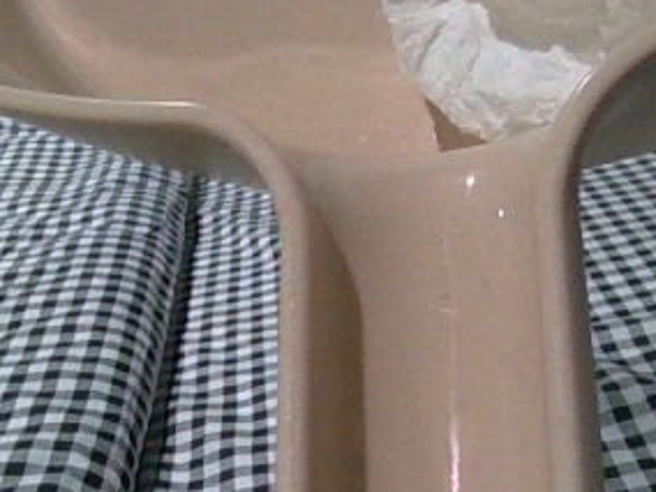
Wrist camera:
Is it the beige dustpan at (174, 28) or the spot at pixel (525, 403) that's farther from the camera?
the beige dustpan at (174, 28)
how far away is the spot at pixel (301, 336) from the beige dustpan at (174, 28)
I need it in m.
approximately 0.118 m
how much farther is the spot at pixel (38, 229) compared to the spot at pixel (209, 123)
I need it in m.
approximately 0.748 m
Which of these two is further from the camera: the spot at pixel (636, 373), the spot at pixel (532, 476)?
the spot at pixel (636, 373)
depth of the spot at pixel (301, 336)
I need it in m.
approximately 0.089 m
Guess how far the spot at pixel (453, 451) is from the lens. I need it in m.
approximately 0.088 m
